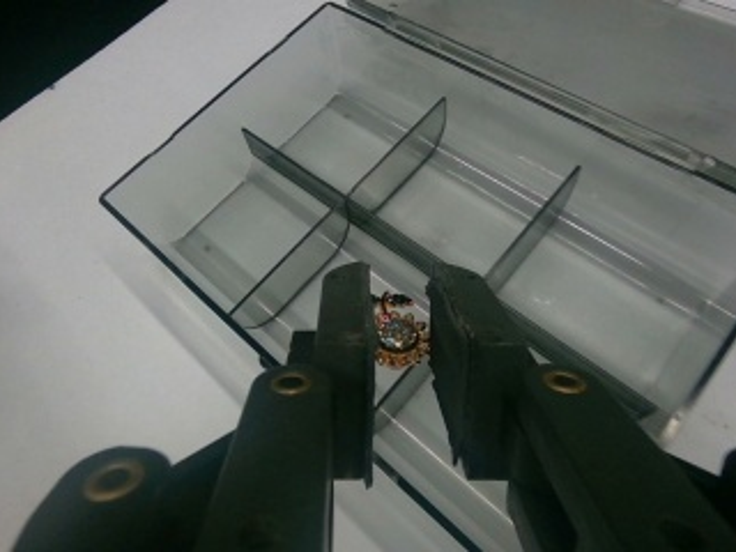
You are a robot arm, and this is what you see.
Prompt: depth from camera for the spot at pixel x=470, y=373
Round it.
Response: About 8cm

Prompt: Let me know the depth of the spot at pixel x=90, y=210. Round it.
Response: About 23cm

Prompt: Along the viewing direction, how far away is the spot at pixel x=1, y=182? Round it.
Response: About 25cm

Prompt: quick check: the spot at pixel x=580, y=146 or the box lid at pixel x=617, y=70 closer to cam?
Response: The spot at pixel x=580, y=146

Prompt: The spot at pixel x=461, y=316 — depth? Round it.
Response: About 8cm

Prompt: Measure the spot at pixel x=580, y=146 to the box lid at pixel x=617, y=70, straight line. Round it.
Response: About 5cm

